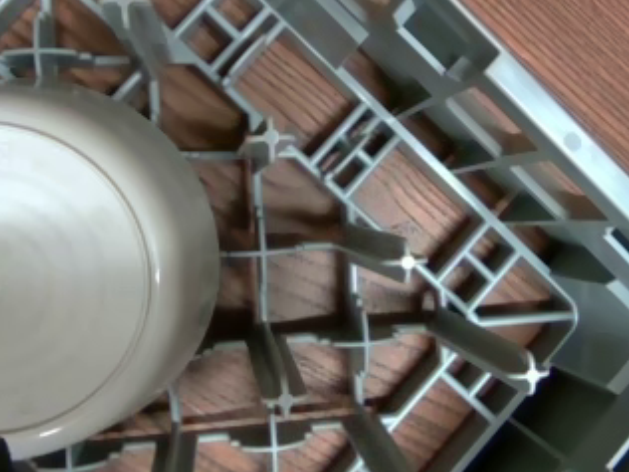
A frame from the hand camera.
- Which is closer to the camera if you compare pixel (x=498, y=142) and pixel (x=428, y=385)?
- Pixel (x=498, y=142)
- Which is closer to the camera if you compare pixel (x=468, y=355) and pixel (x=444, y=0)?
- Pixel (x=444, y=0)
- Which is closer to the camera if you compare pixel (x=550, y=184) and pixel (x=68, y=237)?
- Pixel (x=68, y=237)
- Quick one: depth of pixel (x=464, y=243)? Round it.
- Approx. 0.27 meters
